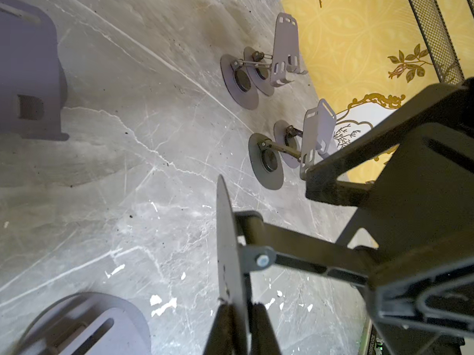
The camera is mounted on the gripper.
With depth held fixed, what translation aligns the gripper with the dark grey metal phone stand located at (238, 73)? (Unit: mm) Use a full sentence. -> In the wrist camera view, aligning the jaws with the dark grey metal phone stand located at (238, 73) takes a move of 4 millimeters to the right and 36 millimeters up.
Does the TCP fall short of the dark grey metal phone stand located at (238, 73) after 440 millimeters along its heading? (Y/N) -> N
